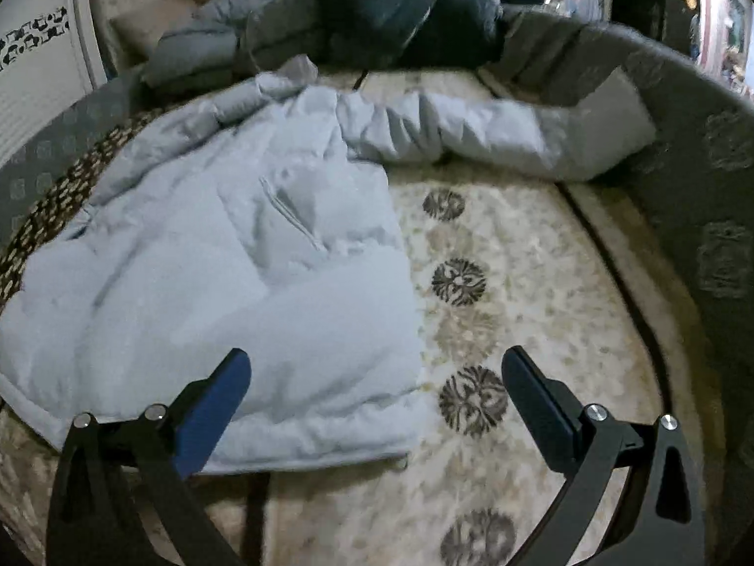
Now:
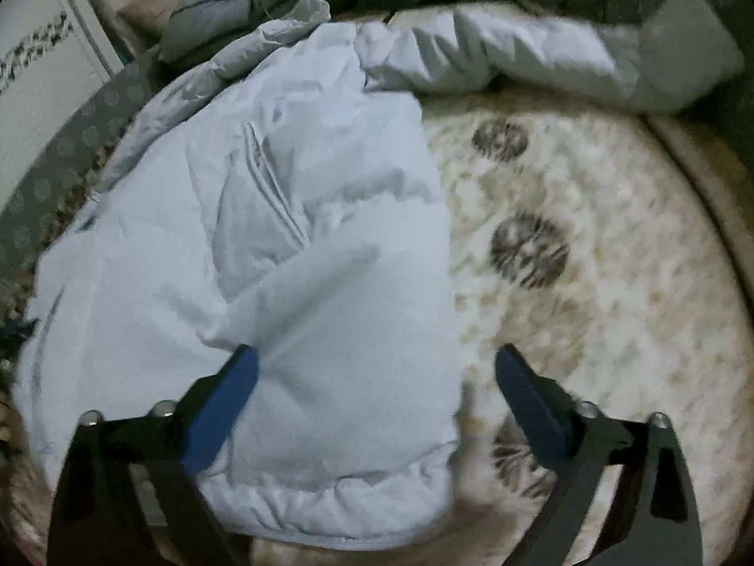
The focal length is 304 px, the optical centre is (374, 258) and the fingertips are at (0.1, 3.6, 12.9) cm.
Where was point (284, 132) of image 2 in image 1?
[296, 187]
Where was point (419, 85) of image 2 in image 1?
[387, 157]
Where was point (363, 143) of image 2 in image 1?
[358, 205]
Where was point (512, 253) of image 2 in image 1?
[447, 284]
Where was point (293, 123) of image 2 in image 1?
[301, 181]
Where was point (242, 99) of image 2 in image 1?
[252, 154]
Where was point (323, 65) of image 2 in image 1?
[314, 132]
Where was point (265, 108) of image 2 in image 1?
[275, 167]
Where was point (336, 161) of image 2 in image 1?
[342, 214]
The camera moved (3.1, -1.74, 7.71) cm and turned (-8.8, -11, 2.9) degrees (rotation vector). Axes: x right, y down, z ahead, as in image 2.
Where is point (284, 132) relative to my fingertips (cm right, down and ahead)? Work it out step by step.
Same point in image 1: (296, 187)
Lens distortion: too large to triangulate
Depth by eye ≈ 16.1 cm
Right of the camera ≈ -5.3 cm
Down from the camera ≈ -7.4 cm
From the fingertips = (right, down, depth) - fingertips = (-5.3, -7.4, 16.1) - (0.1, 3.6, 12.9) = (-5.4, -11.0, 3.2) cm
Between the fingers? no
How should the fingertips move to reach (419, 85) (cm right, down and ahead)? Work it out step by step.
Same point in image 1: (387, 157)
Lens distortion: too large to triangulate
Depth by eye ≈ 24.6 cm
Right of the camera ≈ 4.2 cm
Down from the camera ≈ -16.0 cm
From the fingertips = (right, down, depth) - fingertips = (4.2, -16.0, 24.6) - (0.1, 3.6, 12.9) = (4.1, -19.6, 11.7) cm
Between the fingers? no
